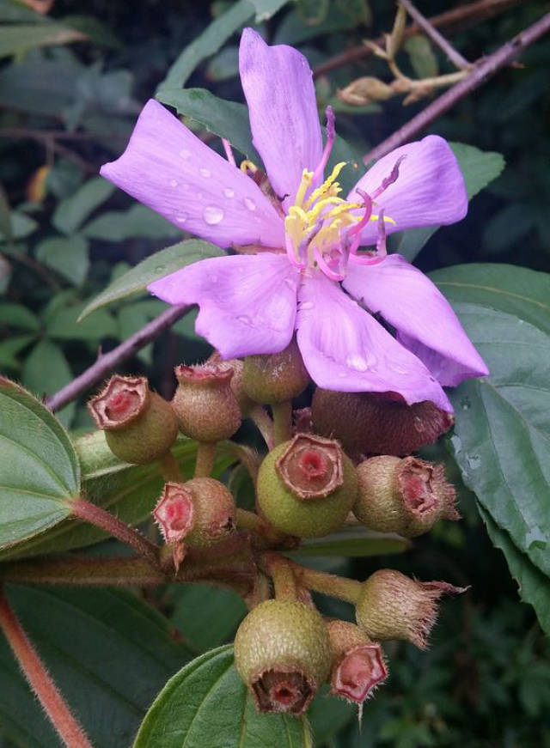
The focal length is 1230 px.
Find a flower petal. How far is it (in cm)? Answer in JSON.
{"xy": [192, 183], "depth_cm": 15.8}
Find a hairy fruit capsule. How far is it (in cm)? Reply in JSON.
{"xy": [283, 655], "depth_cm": 13.5}
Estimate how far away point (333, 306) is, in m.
0.158
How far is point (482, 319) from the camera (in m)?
0.170
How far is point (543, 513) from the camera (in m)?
0.154
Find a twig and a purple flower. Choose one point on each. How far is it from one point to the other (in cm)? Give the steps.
Twig: pixel (114, 358), depth ≈ 19.7 cm
Purple flower: pixel (304, 238), depth ≈ 16.1 cm
Offset in the image plane ≈ 3.3 cm
Depth offset = 19.7 - 16.1 = 3.6 cm
Straight-line distance = √(offset in the image plane² + depth offset²) = √(3.3² + 3.6²) = 4.9 cm
